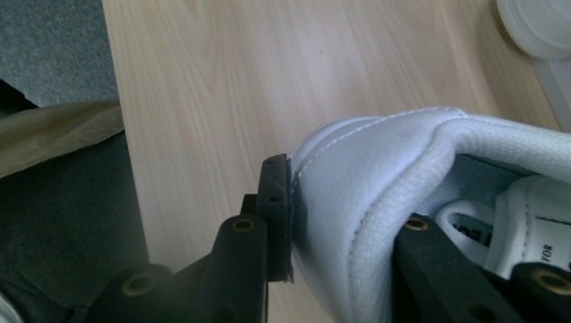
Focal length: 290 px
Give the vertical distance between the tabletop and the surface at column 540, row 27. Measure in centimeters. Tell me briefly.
Its height is 3.6 centimeters.
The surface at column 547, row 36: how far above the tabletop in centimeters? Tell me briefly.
It's 3.3 centimeters up.
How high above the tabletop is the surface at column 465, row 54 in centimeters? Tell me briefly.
It's 0.0 centimeters up.
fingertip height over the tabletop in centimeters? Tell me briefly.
The drop is 10.2 centimeters.
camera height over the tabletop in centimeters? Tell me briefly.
The camera is at 21.4 centimeters.
